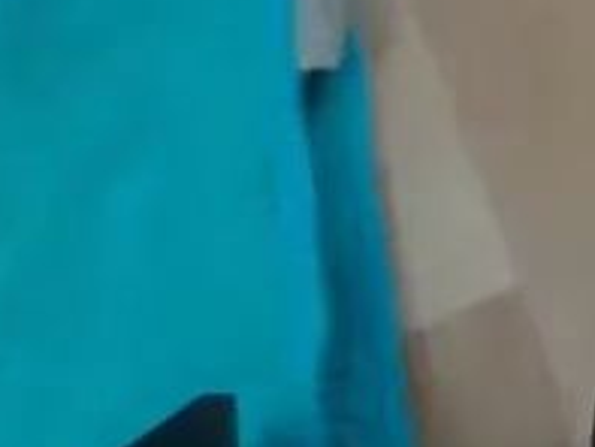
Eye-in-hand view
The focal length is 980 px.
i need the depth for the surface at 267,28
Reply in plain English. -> It's about 0.154 metres away.
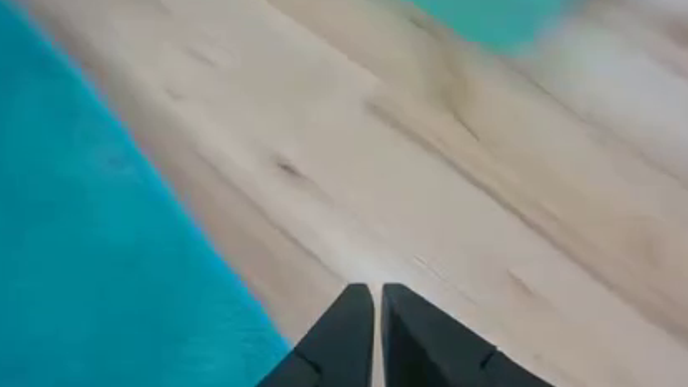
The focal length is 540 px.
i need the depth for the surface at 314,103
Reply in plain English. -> It's about 0.282 metres away.
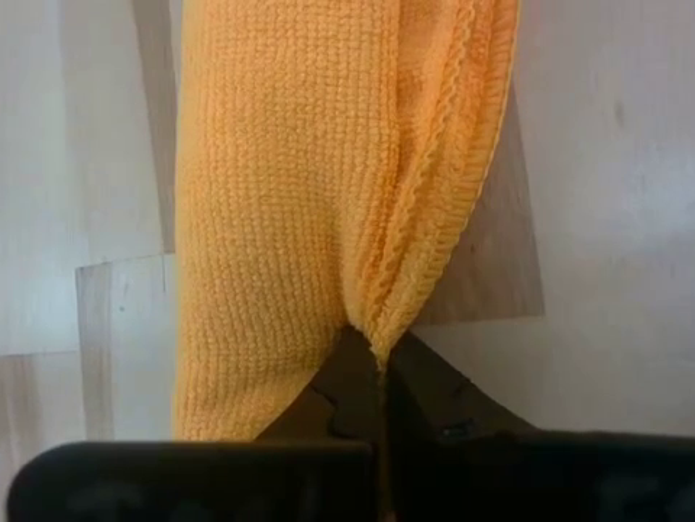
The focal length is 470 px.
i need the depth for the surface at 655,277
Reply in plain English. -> It's about 0.086 metres away.
